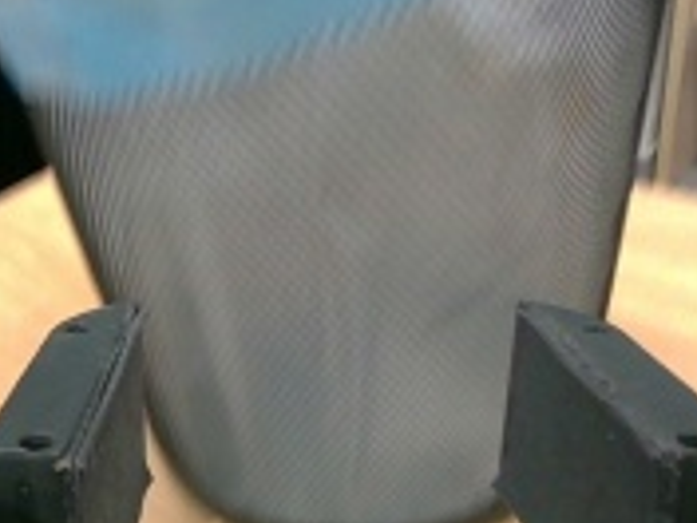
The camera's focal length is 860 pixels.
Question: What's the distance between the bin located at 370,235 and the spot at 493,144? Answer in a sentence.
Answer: That's roughly 39 millimetres.

